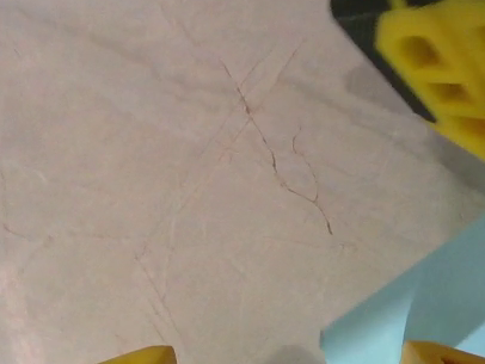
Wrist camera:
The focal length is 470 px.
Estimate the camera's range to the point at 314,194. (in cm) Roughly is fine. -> About 15 centimetres
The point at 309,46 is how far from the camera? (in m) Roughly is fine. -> About 0.18 metres
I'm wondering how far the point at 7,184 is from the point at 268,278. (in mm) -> About 88 millimetres
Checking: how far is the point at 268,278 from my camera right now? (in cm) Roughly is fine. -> About 14 centimetres
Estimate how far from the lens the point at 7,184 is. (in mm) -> About 154 millimetres
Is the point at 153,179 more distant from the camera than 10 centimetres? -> Yes
